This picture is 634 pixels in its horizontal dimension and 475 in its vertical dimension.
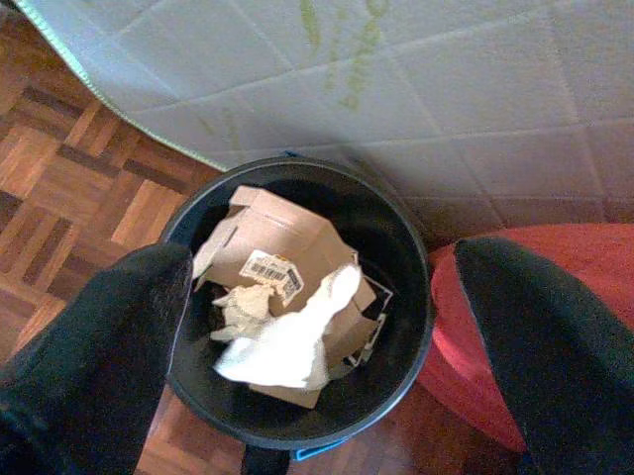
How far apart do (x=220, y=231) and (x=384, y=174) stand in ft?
0.634

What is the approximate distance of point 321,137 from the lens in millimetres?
436

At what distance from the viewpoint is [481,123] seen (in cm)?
31.3

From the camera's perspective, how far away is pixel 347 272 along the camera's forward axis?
15.70 inches

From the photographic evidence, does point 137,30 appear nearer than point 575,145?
No

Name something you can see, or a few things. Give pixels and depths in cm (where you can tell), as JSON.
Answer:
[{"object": "black round bin", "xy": [408, 297]}, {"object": "white tissue", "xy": [287, 347], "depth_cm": 38.3}, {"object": "flattened cardboard box", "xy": [283, 247], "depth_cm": 48.9}]

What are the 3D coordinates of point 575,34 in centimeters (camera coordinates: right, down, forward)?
(14.3, -11.0, 22.1)

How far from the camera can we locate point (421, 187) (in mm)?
449

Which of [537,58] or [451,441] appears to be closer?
[537,58]

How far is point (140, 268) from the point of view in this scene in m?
0.079

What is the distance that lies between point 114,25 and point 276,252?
0.947ft

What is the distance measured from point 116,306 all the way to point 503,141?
1.074ft

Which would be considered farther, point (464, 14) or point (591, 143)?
point (591, 143)

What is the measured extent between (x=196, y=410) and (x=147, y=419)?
0.293 metres

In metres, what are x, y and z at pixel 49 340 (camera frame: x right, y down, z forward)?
(-0.040, 0.016, 0.060)

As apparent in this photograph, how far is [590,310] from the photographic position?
66 millimetres

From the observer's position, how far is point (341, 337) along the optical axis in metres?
0.452

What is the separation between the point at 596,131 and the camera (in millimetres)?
279
